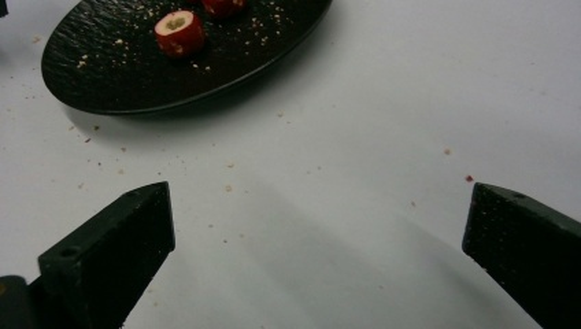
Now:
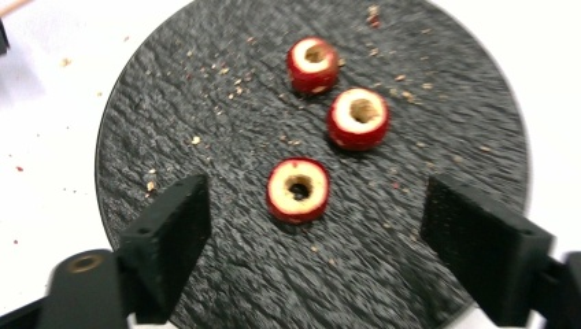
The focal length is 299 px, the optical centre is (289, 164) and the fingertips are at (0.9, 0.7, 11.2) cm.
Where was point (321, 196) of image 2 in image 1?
[189, 22]
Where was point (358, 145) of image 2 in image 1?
[225, 10]
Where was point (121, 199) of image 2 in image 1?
[63, 71]
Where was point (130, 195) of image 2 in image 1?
[68, 66]
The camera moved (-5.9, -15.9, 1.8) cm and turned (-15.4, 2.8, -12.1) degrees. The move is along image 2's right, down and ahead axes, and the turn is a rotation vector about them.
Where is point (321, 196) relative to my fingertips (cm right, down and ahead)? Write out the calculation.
In image 1: (189, 22)
Lens distortion: small
With the camera's turn undone = (189, 22) rotated by (15.4, -2.8, 12.1) degrees = (199, -123)
Shift in y = -123 - 196 = -319 px
Pixels from centre = -123 - 164 = -287 px
Depth = (focal length * move down - pixels from centre * move ahead) / shift = (299 * (-15.9) - (-287) * 1.8) / (-319) = (-4754.1 - (-516.6)) / (-319) = -4237.5 / (-319) = 13.3 cm
Right of the camera = (x - centre x) * depth / focal length = (321 - 289) * 13.3 / 299 = 1.4 cm
Down from the camera = (y - centre y) * depth / focal length = (196 - 164) * 13.3 / 299 = 1.4 cm
Offset = (right, down, depth) - fingertips = (1.4, 1.4, 13.3) - (0.9, 0.7, 11.2) = (0.5, 0.7, 2.1) cm
Is that point where the fingertips would close? no
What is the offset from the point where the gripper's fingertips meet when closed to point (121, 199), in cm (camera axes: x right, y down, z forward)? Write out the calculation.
In image 1: (63, 71)
Lens distortion: small
With the camera's turn undone = (63, 71) rotated by (15.4, -2.8, 12.1) degrees = (38, -94)
Shift in y = -94 - 199 = -293 px
Pixels from centre = -94 - 164 = -258 px
Depth = (focal length * move down - pixels from centre * move ahead) / shift = (299 * (-15.9) - (-258) * 1.8) / (-293) = (-4754.1 - (-464.4)) / (-293) = -4289.7 / (-293) = 14.6 cm
Right of the camera = (x - centre x) * depth / focal length = (121 - 289) * 14.6 / 299 = -8.2 cm
Down from the camera = (y - centre y) * depth / focal length = (199 - 164) * 14.6 / 299 = 1.7 cm
Offset = (right, down, depth) - fingertips = (-8.2, 1.7, 14.6) - (0.9, 0.7, 11.2) = (-9.1, 1.0, 3.4) cm
Is that point where the fingertips would close? no
